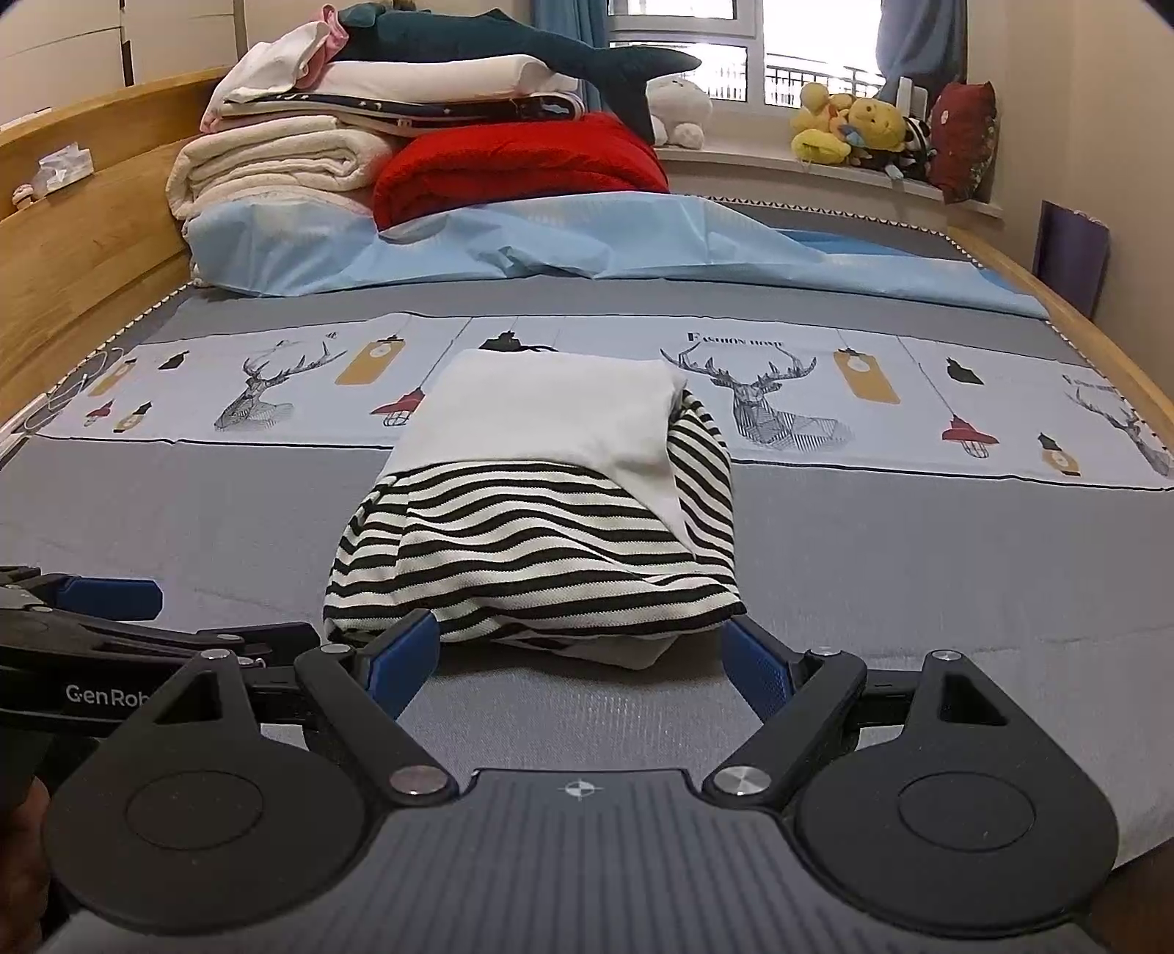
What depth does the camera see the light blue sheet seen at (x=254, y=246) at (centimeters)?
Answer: 87.6
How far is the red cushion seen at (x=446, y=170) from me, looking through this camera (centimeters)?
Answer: 83.9
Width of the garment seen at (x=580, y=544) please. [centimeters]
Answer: 24.6
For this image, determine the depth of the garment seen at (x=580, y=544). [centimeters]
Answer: 30.4
